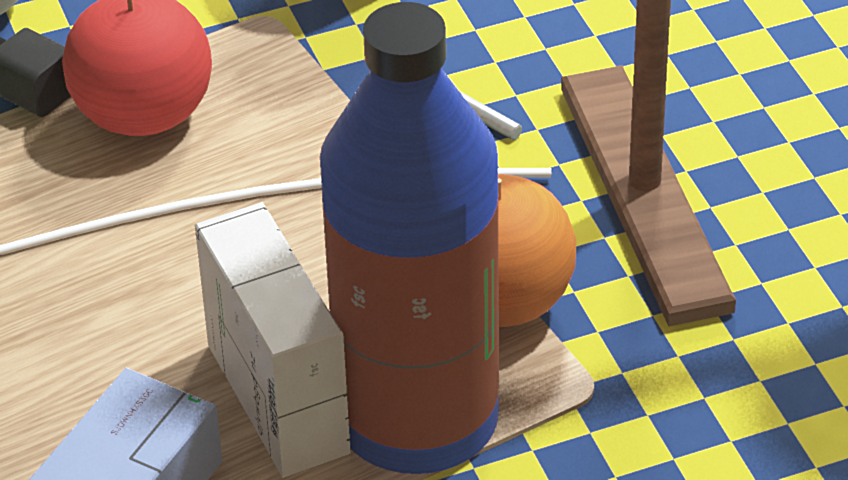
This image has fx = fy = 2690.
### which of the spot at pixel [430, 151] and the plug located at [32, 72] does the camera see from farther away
Looks like the plug located at [32, 72].

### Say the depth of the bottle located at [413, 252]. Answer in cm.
About 100.4 cm from the camera.

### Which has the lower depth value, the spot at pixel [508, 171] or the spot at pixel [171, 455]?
The spot at pixel [171, 455], it seems.

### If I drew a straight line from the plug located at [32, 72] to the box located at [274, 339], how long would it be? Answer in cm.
Just about 25.3 cm.

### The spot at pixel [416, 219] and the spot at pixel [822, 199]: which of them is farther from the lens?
The spot at pixel [822, 199] sits farther back.

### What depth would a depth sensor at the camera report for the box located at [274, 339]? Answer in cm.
Maybe 104.6 cm.

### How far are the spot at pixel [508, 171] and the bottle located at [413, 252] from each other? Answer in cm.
21.7 cm

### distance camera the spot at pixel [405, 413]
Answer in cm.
It's roughly 106.6 cm from the lens.

